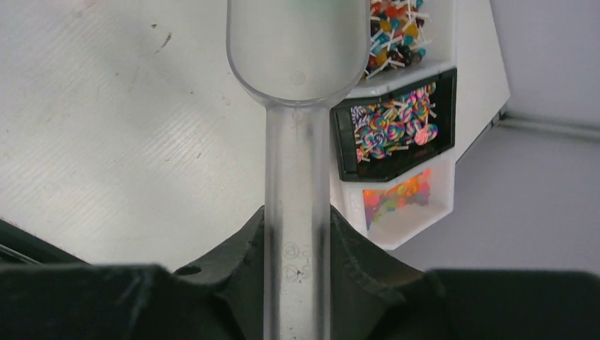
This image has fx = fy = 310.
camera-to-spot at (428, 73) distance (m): 0.385
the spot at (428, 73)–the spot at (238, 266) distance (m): 0.387
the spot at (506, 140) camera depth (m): 0.645
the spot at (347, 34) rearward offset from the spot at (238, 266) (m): 0.035
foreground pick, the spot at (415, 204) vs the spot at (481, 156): spot at (415, 204)
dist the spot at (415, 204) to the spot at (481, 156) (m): 0.254
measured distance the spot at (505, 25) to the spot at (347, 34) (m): 0.584
